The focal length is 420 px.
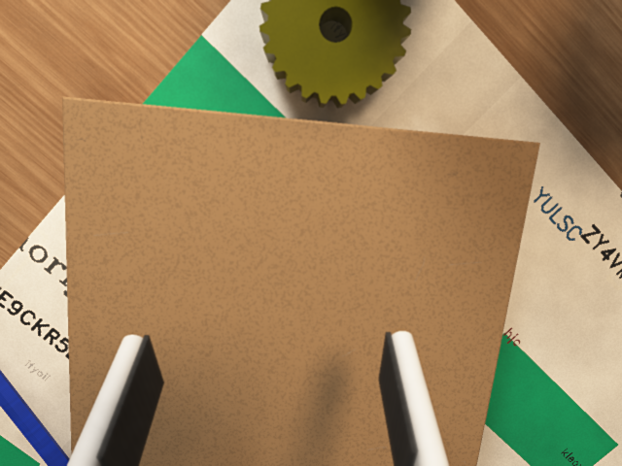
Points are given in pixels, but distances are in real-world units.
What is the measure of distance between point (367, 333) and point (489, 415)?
86mm

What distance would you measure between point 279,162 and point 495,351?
0.384 ft

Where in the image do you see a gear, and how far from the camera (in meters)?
[329,59], 0.153 meters

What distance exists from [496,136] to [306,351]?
12.0 centimetres

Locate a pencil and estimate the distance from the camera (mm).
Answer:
[30,425], 192 mm

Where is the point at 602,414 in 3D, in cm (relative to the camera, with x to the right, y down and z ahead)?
(14.2, 8.8, 20.5)

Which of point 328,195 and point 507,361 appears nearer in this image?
point 328,195

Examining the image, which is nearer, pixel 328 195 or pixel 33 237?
pixel 328 195

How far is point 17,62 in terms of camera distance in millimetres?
167

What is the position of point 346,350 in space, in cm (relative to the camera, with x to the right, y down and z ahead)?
(1.4, 4.8, 17.2)

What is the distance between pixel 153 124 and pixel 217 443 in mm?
133

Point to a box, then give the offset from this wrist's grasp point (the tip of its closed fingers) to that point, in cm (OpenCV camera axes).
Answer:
(287,276), offset (0.3, -2.0, 4.0)

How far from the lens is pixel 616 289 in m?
0.192

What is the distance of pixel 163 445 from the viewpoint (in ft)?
0.586

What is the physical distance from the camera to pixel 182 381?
0.173 metres

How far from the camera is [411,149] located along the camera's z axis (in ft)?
0.512

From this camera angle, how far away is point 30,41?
0.544 feet

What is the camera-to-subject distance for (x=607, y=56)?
6.76 inches

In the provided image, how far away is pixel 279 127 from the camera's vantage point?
15.3 centimetres

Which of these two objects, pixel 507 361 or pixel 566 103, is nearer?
pixel 566 103
